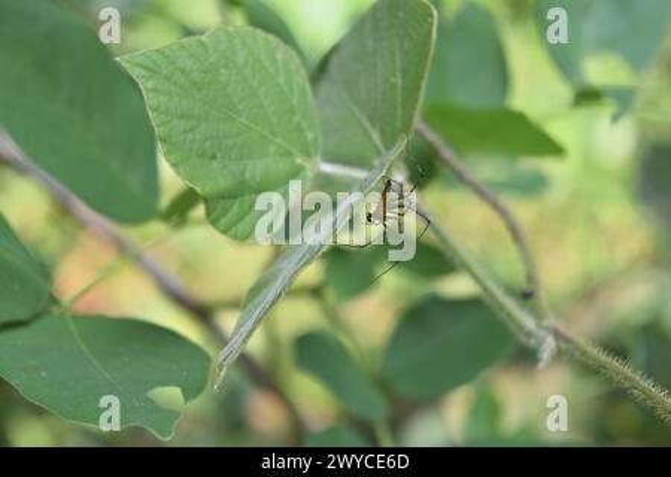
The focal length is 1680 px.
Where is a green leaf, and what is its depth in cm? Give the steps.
Pixel: (293, 266)
Endpoints: (218, 382), (403, 137)
Apparent size = √((403 - 218)² + (382 - 137)²) = 307 px
Real size ≈ 5.7 cm
Depth = focal length · real size / apparent size = 1680 · 5.7 / 307 = 31.2 cm
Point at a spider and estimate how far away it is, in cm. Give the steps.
Pixel: (392, 212)
Endpoints: (373, 280), (401, 184)
Apparent size = √((401 - 373)² + (280 - 184)²) = 100 px
Real size ≈ 2.1 cm
Depth = focal length · real size / apparent size = 1680 · 2.1 / 100 = 35.3 cm
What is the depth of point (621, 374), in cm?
35.1
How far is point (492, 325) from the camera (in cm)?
44.6
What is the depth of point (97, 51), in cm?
40.4
